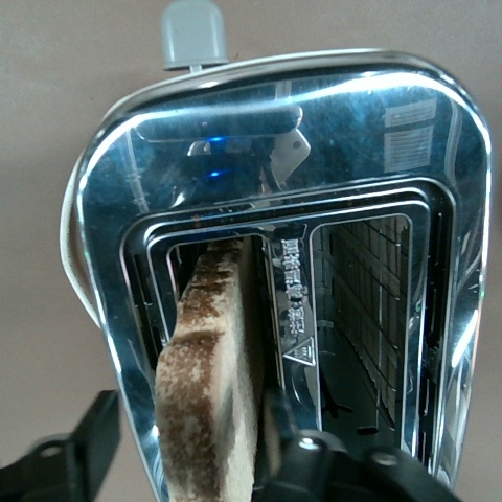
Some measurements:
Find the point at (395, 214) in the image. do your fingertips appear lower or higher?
The fingertips are lower in the image.
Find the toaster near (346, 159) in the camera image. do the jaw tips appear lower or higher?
The jaw tips are lower in the camera image.
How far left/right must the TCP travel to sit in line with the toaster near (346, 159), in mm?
For the toaster near (346, 159): 53 mm right.
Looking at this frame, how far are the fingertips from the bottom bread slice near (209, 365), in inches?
Around 1.7 in to the bottom bread slice near (209, 365).
